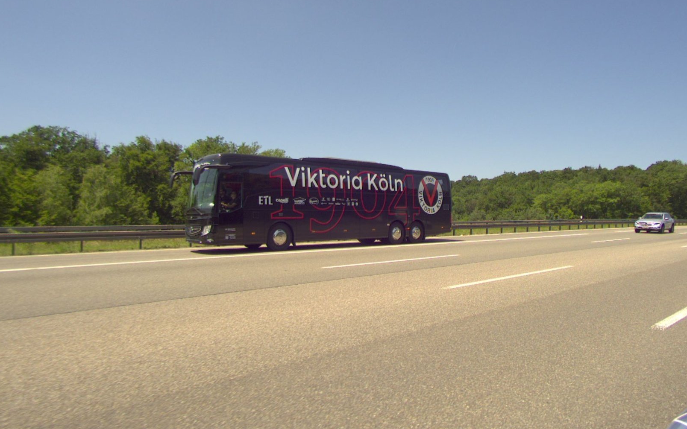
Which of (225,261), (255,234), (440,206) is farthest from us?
(440,206)

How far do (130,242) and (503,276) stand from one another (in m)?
16.9

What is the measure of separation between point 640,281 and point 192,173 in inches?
565

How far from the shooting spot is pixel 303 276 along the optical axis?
31.2 ft

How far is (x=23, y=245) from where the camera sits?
17.5m

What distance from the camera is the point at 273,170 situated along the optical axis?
17402 mm

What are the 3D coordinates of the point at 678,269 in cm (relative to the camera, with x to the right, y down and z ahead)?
(910, 145, 1146)

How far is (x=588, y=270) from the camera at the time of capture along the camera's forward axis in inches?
434

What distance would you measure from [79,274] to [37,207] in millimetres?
41929

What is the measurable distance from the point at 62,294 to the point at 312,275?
4747 mm

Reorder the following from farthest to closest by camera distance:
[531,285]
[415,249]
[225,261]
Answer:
[415,249]
[225,261]
[531,285]

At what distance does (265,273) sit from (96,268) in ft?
14.4

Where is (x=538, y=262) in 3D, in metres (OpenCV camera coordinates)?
(5.88, 1.39, 12.77)

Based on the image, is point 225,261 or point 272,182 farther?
point 272,182

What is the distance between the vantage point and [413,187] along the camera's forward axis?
20.1 metres

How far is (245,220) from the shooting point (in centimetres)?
1473

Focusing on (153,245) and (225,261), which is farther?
(153,245)

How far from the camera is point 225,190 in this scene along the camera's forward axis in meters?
14.4

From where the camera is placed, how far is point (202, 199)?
1632cm

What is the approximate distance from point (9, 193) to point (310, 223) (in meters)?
41.1

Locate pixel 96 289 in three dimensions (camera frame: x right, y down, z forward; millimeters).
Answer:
(-4551, 1324, 7878)

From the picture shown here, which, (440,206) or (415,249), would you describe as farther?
(440,206)

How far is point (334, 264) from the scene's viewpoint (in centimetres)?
1185
